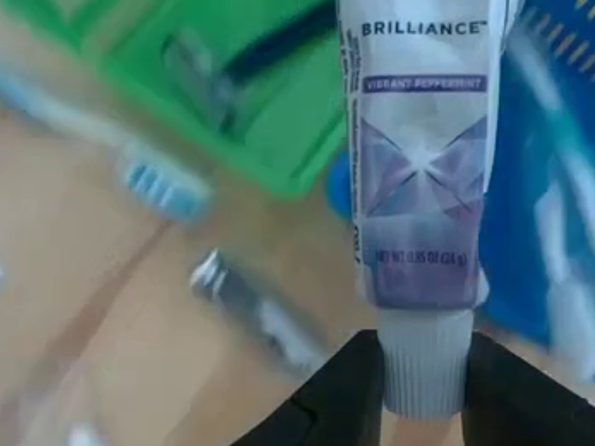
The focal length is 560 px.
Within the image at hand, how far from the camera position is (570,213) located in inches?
7.17

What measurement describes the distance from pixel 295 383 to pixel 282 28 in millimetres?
148

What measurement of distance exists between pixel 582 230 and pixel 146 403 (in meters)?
0.168

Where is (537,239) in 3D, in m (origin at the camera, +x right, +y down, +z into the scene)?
(0.083, 0.005, 0.182)

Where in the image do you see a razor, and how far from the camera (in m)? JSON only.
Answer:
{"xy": [270, 48], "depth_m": 0.241}

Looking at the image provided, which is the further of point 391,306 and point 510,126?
point 510,126

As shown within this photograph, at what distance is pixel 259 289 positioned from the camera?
22.3cm

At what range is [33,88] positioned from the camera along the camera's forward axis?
238mm

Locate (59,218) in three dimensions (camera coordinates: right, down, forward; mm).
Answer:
(-89, -1, 226)

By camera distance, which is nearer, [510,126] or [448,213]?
[448,213]

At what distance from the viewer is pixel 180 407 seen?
0.211 metres

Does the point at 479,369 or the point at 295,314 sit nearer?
the point at 479,369

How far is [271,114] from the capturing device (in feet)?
0.784

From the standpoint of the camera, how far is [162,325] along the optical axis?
0.218m

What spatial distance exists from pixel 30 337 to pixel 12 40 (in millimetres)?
118

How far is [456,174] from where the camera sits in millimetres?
81

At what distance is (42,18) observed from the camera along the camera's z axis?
0.612 feet

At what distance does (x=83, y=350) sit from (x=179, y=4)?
0.478 feet
